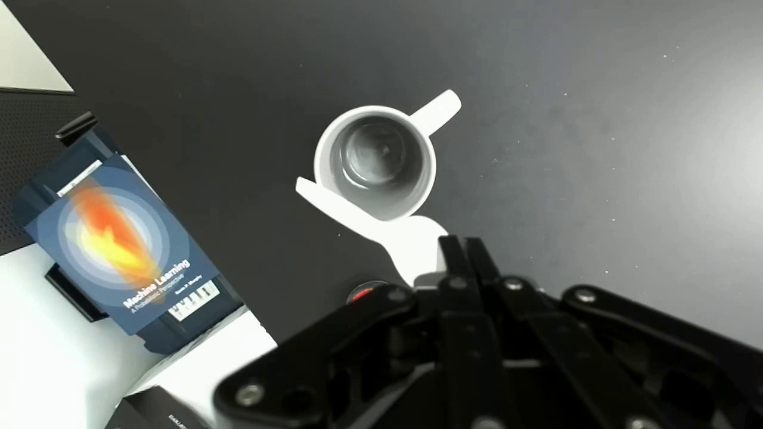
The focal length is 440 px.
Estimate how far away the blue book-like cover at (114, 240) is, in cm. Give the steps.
Actual span ≈ 23.4 cm
Edge pixels: (72, 189), (169, 307)
Span in pixels = √((169 - 72)² + (307 - 189)²) = 153 px
Depth = focal length × actual span / span in pixels = 440 × 23.4 / 153 = 67.3 cm
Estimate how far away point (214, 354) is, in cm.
71.2
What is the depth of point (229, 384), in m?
0.088
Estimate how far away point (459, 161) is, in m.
0.430
